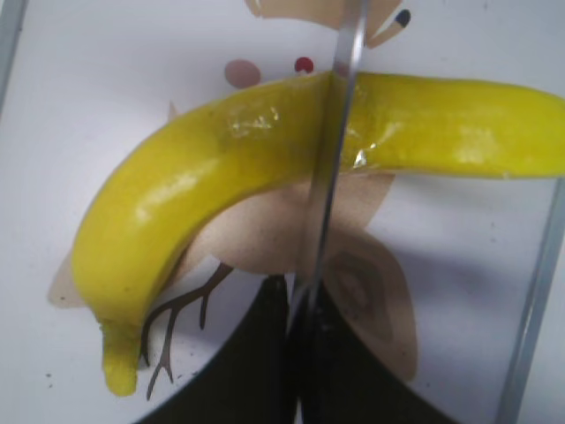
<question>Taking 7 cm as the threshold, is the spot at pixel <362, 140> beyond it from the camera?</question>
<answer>yes</answer>
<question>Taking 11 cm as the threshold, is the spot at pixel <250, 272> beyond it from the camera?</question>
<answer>yes</answer>
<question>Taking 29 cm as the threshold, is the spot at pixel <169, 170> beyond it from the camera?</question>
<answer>no</answer>
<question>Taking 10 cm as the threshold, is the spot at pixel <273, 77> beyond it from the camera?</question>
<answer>yes</answer>
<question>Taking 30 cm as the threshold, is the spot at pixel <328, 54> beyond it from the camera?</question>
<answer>no</answer>
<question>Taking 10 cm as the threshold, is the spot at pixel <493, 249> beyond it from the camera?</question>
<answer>yes</answer>
